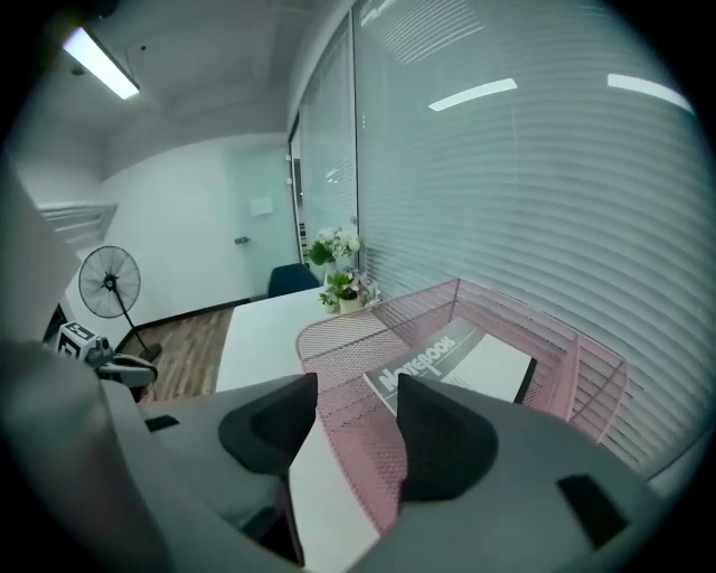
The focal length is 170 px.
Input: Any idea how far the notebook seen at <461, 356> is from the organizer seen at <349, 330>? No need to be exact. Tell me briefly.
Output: approx 6 in
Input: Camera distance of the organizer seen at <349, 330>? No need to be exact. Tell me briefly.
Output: About 9 in.
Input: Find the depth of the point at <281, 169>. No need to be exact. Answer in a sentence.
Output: The depth is 81 in.
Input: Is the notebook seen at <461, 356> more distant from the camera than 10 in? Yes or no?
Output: No
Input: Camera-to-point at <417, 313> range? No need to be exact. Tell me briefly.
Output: 11 in from the camera.
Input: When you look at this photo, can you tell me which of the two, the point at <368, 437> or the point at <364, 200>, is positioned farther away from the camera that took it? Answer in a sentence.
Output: The point at <364, 200> is the farther one.
